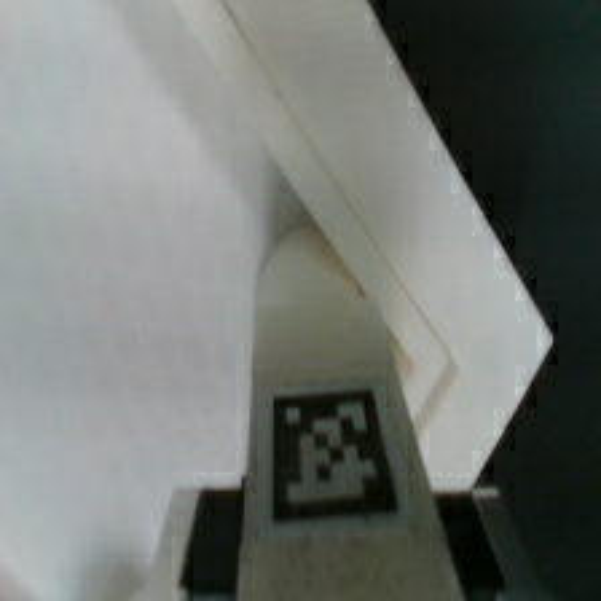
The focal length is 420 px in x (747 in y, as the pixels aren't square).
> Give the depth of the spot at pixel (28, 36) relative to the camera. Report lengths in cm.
10.9 centimetres.
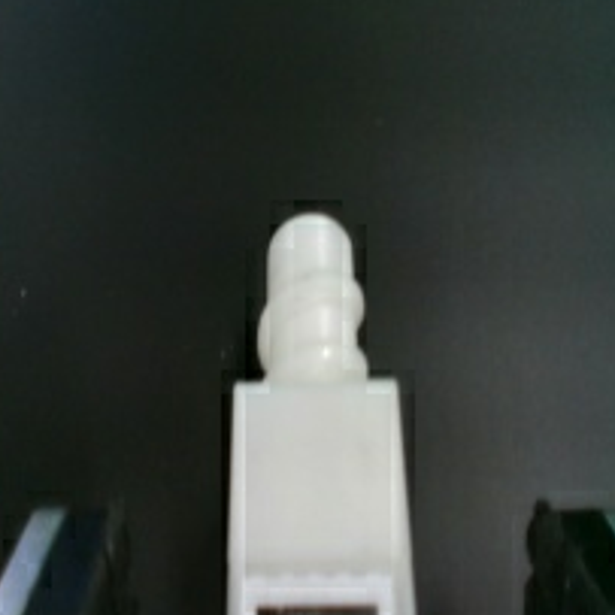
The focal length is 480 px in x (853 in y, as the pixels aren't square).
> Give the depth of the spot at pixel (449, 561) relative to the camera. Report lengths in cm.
11.1 centimetres.
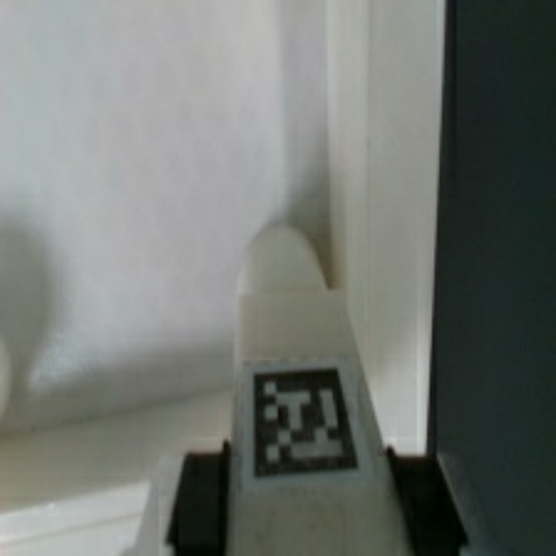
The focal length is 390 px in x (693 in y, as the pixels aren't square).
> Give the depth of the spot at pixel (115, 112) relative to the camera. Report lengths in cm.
12.6 centimetres.
